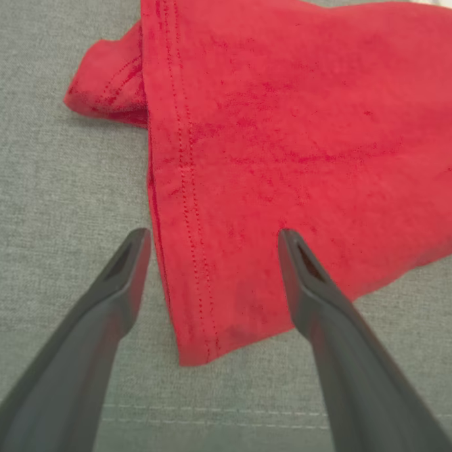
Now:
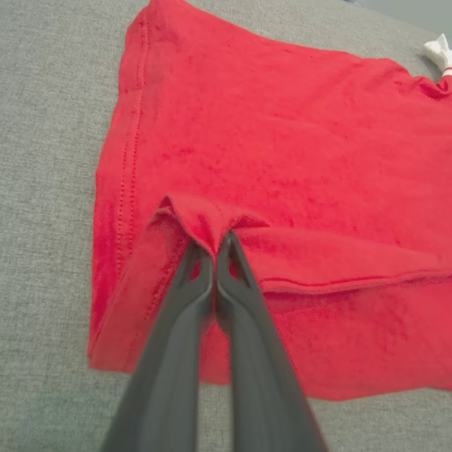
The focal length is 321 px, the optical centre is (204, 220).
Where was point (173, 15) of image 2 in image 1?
out of view
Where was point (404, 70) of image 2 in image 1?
out of view
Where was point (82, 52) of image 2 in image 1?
out of view
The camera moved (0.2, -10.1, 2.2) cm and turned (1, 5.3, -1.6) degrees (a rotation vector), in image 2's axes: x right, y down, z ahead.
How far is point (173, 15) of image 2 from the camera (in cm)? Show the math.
In image 1: out of view, so can't triangulate
Depth ≈ 20.2 cm
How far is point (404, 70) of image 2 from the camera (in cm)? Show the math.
In image 1: out of view, so can't triangulate
Depth ≈ 25.2 cm
